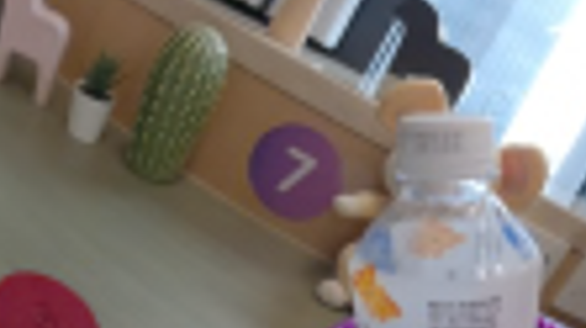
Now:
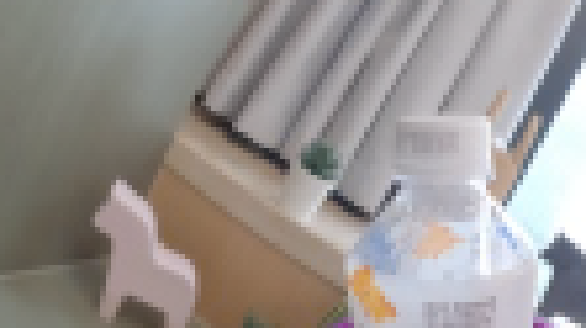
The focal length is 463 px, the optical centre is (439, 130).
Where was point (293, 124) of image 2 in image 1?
out of view
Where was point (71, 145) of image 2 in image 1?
out of view
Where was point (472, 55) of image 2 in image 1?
out of view
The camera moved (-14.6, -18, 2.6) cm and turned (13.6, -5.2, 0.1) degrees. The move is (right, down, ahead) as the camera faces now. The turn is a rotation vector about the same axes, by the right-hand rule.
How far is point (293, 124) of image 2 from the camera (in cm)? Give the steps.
In image 1: out of view, so can't triangulate
Depth ≈ 81.6 cm
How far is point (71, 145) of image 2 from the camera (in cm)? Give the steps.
In image 1: out of view, so can't triangulate
Depth ≈ 35.5 cm
